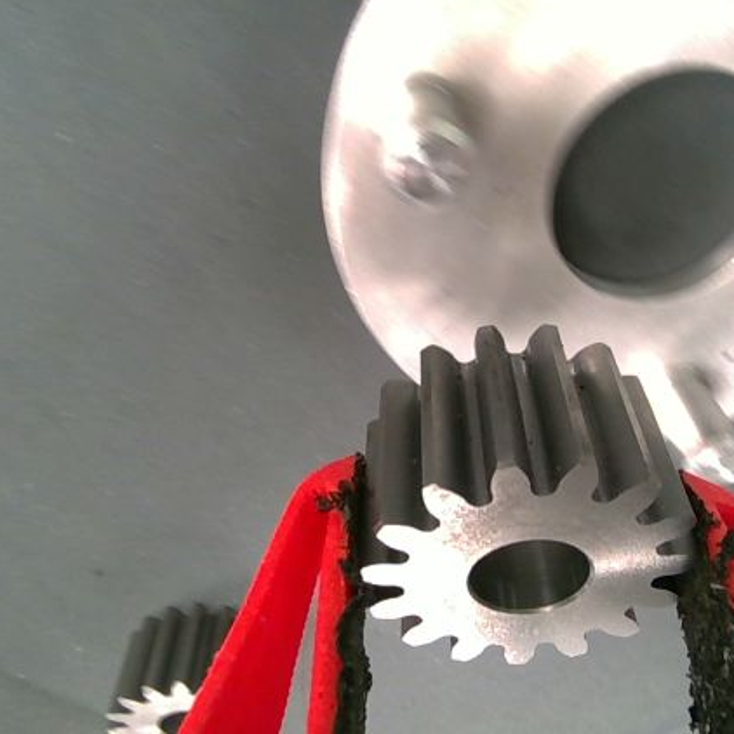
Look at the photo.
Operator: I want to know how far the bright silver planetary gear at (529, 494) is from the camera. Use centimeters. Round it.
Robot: 7
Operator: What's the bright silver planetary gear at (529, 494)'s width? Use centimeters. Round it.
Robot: 4
